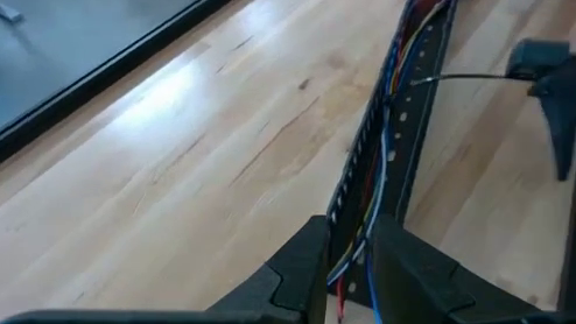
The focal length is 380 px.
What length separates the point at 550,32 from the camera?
1.336 ft

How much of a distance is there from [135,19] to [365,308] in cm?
245.1

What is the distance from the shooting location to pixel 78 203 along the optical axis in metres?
0.359

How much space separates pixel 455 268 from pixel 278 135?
308 millimetres

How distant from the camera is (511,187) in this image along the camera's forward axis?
11.75 inches

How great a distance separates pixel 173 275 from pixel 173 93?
219mm

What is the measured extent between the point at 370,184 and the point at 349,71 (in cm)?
15.6

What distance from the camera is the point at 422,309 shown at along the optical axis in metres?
0.063

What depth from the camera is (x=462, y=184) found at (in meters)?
0.307

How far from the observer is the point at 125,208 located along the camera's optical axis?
0.348 meters

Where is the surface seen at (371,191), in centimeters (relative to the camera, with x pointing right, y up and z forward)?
(7.0, -2.5, 31.0)

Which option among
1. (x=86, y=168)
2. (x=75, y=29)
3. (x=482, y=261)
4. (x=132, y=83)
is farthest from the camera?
(x=75, y=29)

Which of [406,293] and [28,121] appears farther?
[28,121]

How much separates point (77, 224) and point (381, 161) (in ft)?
0.901

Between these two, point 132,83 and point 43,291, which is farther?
point 132,83

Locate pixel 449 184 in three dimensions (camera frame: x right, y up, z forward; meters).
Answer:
(0.136, -0.019, 0.309)

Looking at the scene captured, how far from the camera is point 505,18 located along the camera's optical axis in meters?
0.433

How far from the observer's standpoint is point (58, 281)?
312 mm

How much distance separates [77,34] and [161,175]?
2.369 meters

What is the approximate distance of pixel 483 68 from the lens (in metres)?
0.387

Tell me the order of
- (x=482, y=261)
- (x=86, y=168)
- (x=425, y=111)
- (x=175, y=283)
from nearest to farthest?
(x=482, y=261)
(x=175, y=283)
(x=425, y=111)
(x=86, y=168)

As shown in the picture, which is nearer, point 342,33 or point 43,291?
point 43,291

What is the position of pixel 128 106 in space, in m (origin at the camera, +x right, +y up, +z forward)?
(-0.178, 0.062, 0.435)
